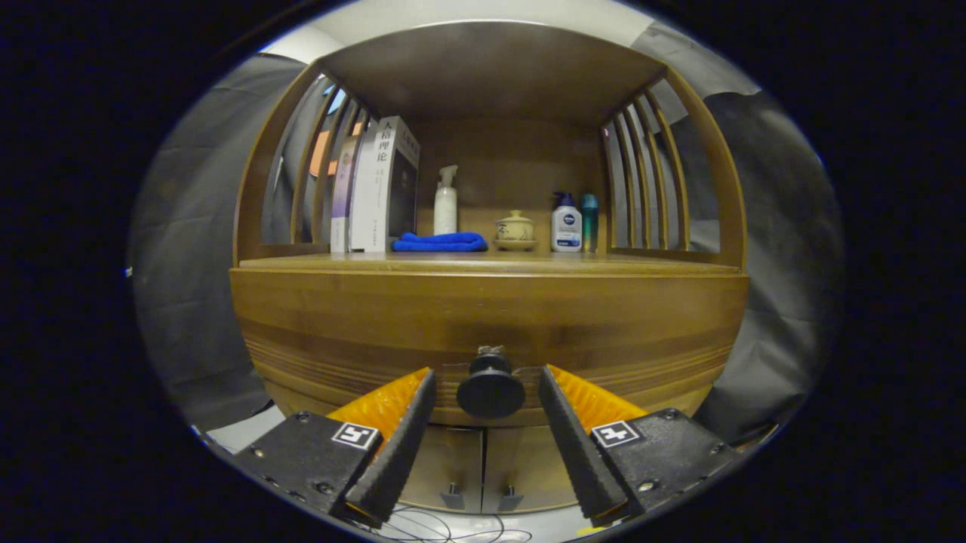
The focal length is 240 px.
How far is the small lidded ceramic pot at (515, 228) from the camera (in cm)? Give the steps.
Real size ~ 6.9 cm
Opposite edges: (496, 230), (535, 231)
Size in pixels = sqrt((535 - 496)**2 + (231 - 230)**2) = 39 px
Distance from the camera = focal length * real size / size in pixels = 240 * 6.9 / 39 = 42.5 cm
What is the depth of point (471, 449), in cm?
15.4
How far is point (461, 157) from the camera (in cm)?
46.6
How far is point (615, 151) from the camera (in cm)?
40.5
